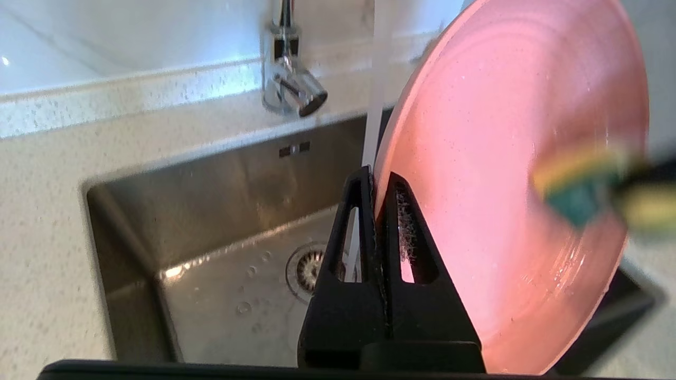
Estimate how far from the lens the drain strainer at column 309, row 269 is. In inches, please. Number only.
21.8
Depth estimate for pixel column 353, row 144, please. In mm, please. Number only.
533
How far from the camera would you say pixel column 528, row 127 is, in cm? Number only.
17.3
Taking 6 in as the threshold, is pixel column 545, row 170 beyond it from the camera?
yes
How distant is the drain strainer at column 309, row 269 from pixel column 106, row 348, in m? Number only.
0.318
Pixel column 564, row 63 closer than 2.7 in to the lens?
no
